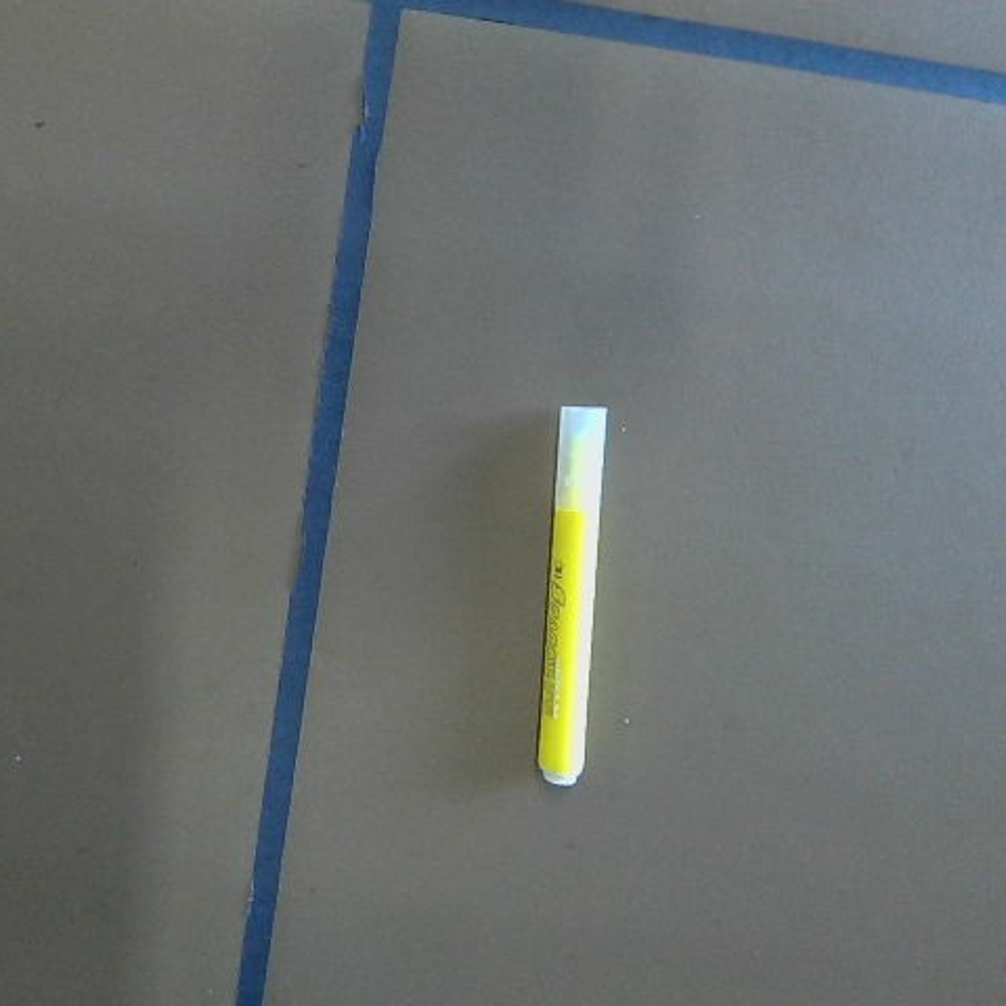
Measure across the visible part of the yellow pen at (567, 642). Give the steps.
True size ≈ 13.3 cm
Edge pixels: (558, 784), (583, 408)
Size in pixels = sqrt((583 - 558)^2 + (784 - 408)^2) = 377 px
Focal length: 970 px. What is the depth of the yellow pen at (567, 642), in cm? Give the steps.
Depth = focal length * true size / size in pixels = 970 * 13.3 / 377 = 34.2 cm
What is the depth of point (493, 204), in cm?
33.0
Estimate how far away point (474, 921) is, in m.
0.35
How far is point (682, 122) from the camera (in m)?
0.33
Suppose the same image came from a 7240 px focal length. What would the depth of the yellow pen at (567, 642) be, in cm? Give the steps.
Depth = focal length * true size / size in pixels = 7240 * 13.3 / 377 = 255.4 cm
